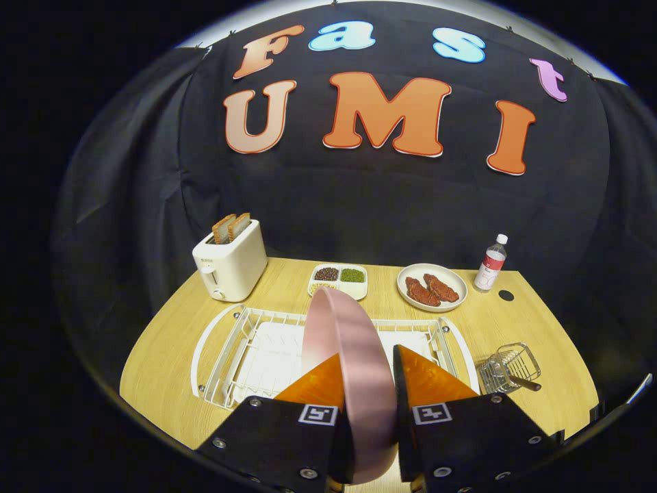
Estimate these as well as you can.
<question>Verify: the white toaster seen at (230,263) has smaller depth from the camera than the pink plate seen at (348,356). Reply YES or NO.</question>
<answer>NO</answer>
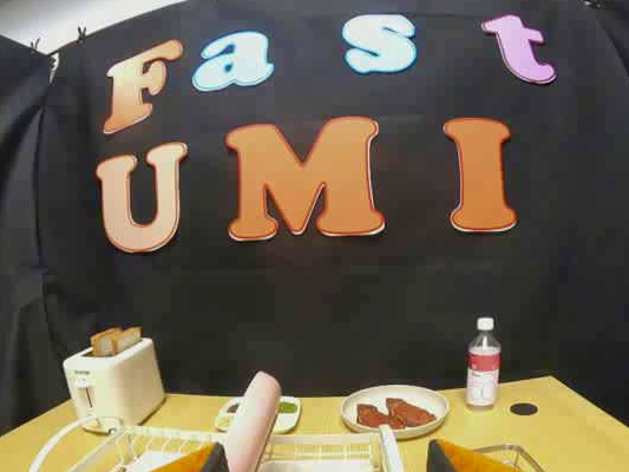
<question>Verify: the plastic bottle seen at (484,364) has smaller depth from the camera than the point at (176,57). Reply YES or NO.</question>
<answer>YES</answer>
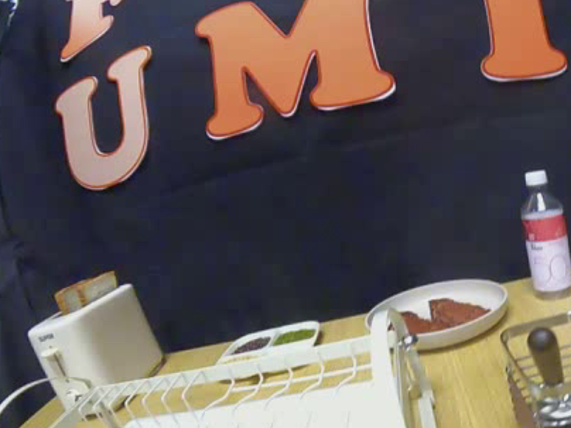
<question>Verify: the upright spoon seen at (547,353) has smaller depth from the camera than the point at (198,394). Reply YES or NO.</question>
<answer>YES</answer>
